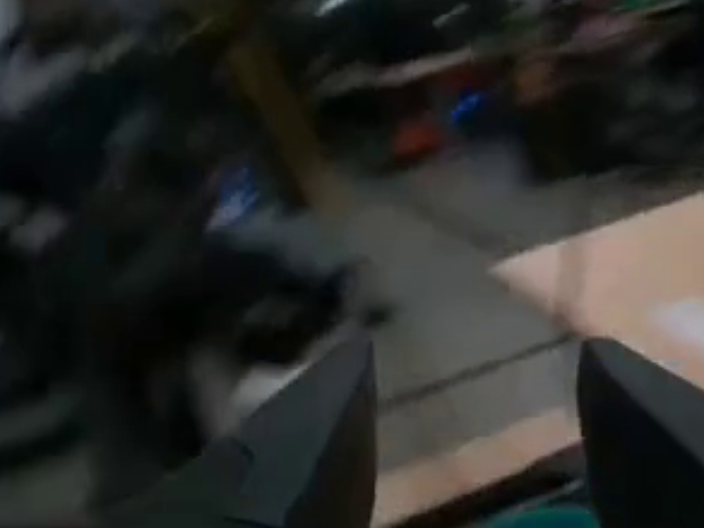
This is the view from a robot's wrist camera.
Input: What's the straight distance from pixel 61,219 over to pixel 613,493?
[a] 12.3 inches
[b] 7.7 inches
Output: a
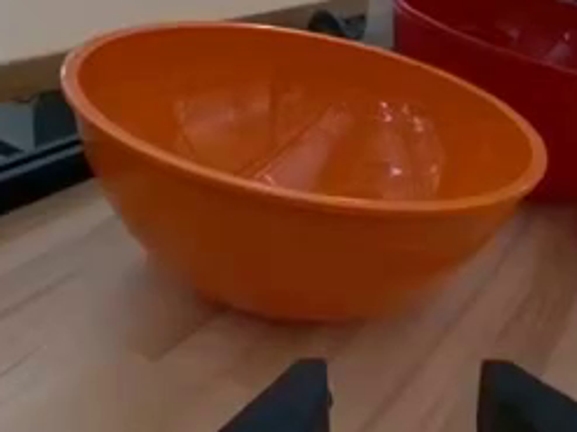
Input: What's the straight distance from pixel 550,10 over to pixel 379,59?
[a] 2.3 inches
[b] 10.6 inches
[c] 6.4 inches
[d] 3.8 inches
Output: b
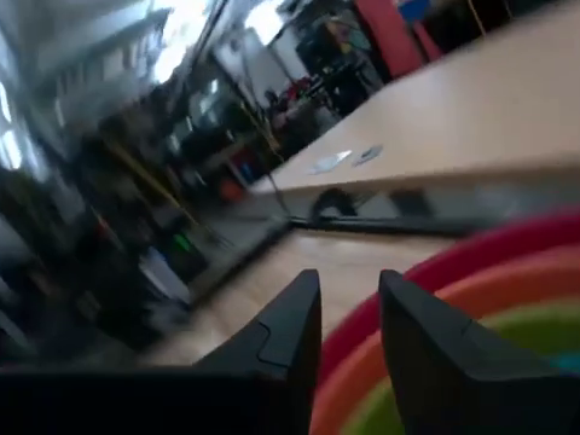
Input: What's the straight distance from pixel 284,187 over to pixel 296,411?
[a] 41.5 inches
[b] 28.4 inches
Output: a
